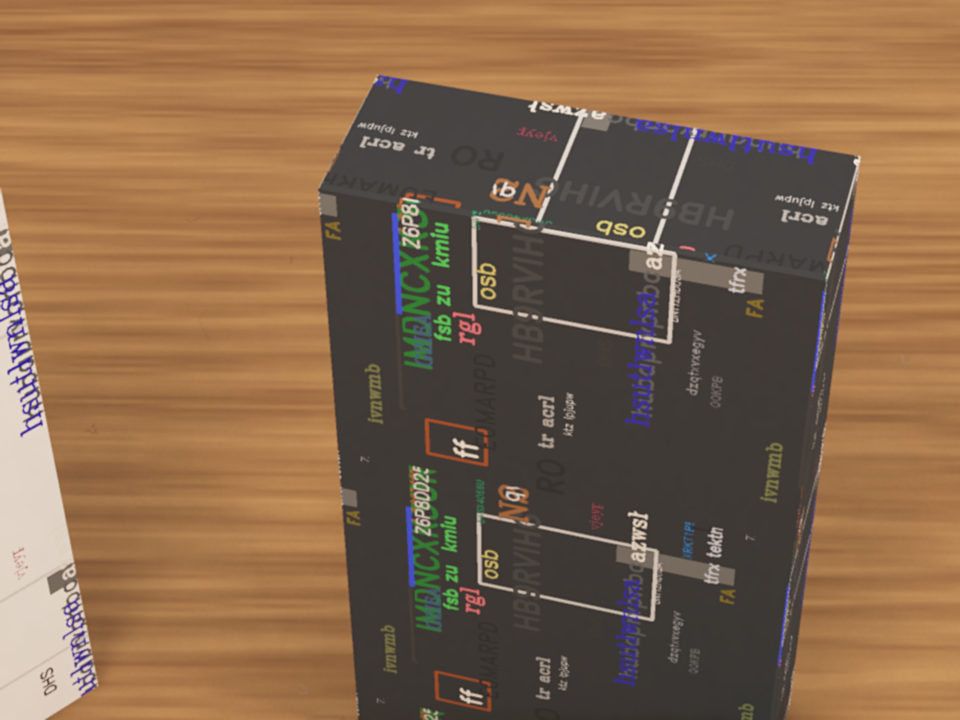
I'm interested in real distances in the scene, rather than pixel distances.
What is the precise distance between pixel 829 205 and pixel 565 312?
0.168 feet

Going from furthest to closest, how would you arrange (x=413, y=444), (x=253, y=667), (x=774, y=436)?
(x=253, y=667) > (x=413, y=444) > (x=774, y=436)

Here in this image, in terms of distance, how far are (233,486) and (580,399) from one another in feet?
0.569

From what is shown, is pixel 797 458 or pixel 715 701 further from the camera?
pixel 715 701

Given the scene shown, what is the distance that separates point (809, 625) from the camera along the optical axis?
0.567 m

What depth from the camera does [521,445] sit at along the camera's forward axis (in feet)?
1.519

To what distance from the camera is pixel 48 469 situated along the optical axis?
19.79 inches

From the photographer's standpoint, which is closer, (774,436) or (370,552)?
(774,436)

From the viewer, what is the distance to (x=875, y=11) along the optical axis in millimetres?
742

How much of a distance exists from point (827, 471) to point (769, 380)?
0.175 metres

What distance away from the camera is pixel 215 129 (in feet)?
2.310

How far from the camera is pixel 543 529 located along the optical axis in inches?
18.83

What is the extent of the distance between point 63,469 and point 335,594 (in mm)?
82

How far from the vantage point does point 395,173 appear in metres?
0.433

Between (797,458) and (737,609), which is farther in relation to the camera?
(737,609)

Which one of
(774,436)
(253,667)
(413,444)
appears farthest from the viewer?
(253,667)

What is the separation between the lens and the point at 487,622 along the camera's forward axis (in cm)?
50.4

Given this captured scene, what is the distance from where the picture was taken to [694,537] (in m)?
0.467

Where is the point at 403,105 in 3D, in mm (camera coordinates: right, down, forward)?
(-14, -48, 448)

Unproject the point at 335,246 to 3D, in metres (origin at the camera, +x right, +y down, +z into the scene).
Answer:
(-0.027, -0.021, 0.440)

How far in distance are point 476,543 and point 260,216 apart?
0.699 ft

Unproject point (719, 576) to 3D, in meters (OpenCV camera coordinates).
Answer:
(0.047, 0.043, 0.473)

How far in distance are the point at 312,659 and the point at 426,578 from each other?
72 mm
